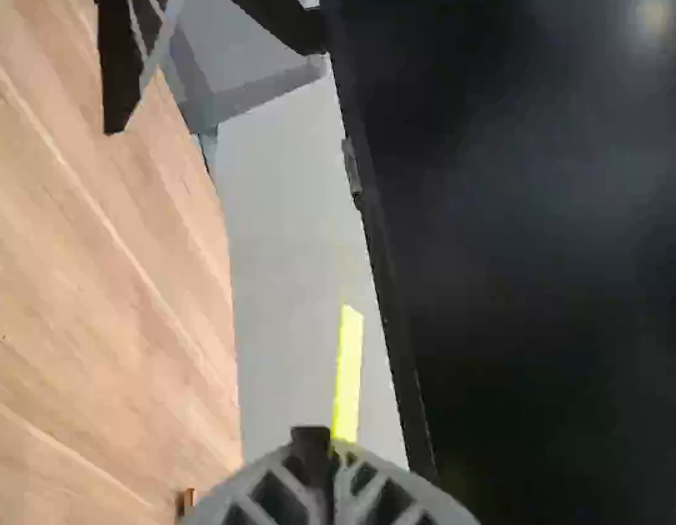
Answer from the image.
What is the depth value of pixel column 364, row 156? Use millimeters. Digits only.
419
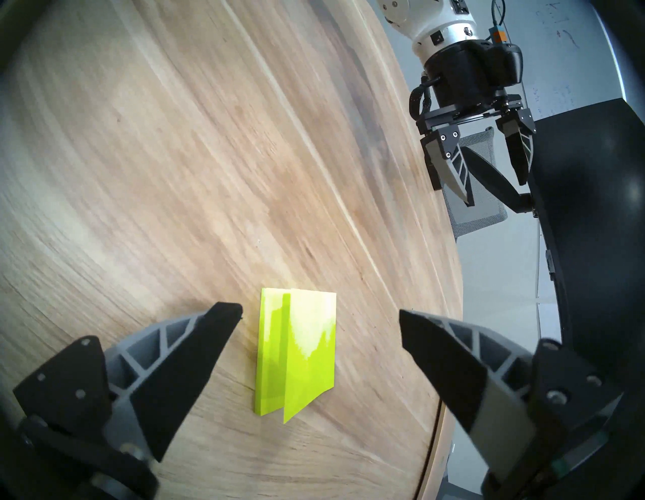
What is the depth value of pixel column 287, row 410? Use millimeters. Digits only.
134
